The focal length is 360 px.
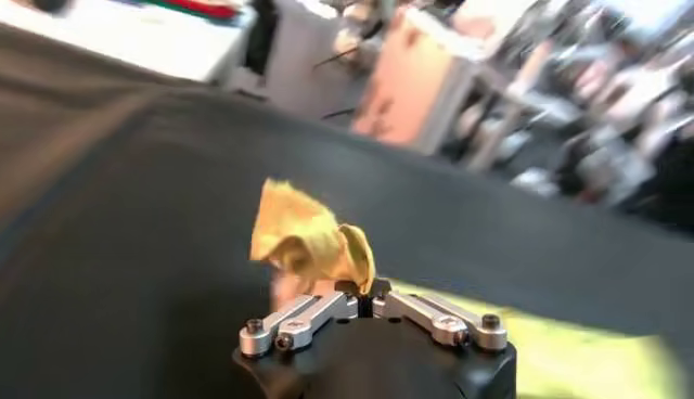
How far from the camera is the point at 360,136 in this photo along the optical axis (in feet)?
2.026

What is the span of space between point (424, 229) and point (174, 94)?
403 mm

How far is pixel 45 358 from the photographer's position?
0.223 m

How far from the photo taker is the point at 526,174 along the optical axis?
236.3cm

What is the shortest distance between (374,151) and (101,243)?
407 mm

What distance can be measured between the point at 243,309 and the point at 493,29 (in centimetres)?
257.4

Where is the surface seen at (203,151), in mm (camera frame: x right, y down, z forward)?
(-178, -61, 438)

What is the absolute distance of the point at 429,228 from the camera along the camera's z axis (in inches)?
19.01

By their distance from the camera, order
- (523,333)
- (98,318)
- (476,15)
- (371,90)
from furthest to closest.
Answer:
(476,15) > (371,90) > (523,333) > (98,318)

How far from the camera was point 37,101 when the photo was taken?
0.402 m

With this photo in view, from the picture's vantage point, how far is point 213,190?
1.289 ft

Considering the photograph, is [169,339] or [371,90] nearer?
[169,339]

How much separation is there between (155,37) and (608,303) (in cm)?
86.2

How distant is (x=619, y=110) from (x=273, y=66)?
7.801ft

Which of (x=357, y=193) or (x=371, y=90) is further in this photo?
(x=371, y=90)

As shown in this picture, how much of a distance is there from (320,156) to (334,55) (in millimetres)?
3446

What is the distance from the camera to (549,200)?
698 mm

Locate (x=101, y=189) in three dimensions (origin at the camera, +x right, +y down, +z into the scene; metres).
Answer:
(-0.236, -0.011, 0.339)

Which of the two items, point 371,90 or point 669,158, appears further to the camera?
point 669,158

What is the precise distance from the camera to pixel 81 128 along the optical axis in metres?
0.391

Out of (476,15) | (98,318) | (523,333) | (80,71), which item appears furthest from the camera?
(476,15)

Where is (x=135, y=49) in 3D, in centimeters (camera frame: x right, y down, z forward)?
(-35.4, -25.1, 58.8)

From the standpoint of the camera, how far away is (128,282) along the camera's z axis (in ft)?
0.916
